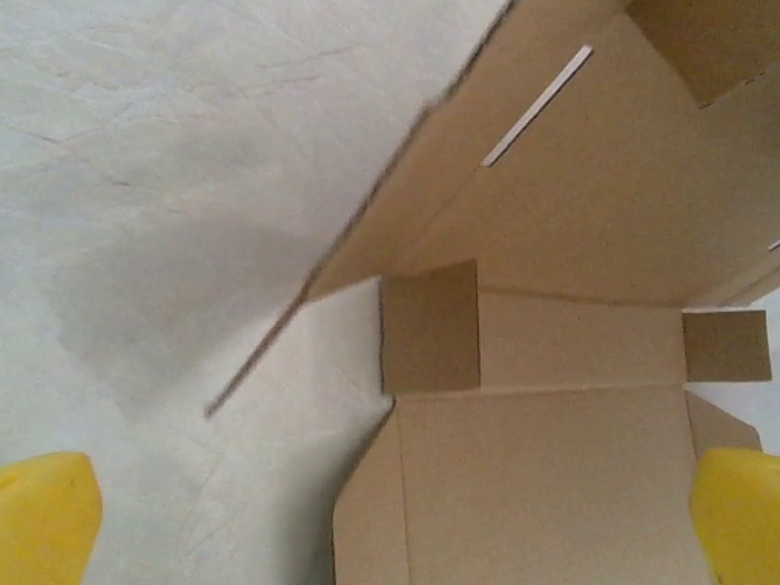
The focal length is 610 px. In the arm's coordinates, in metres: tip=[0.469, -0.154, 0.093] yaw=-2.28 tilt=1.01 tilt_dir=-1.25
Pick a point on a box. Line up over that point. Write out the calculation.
Box: pixel (542, 423)
Where the gripper would land: (204, 482)
Error right in the picture ≈ 0.124 m
Error up in the picture ≈ 0.020 m
Picture right, in the arm's axes = (cos(yaw), sin(yaw)) = (cos(-2.28), sin(-2.28)) = (-0.651, -0.759)
Picture up, in the arm's axes = (-sin(yaw), cos(yaw)) = (0.759, -0.651)
Move = error right * picture right + error up * picture up = 0.124 * (-0.651, -0.759) + 0.020 * (0.759, -0.651) = (-0.066, -0.107) m
New position = tip + move = (0.469, -0.154) + (-0.066, -0.107) = (0.403, -0.261) m
Distance to move = sqrt((-0.066)^2 + (-0.107)^2) = 0.126 m
Already lined up (within 0.02 m)? 0.126 >= 0.02, so no
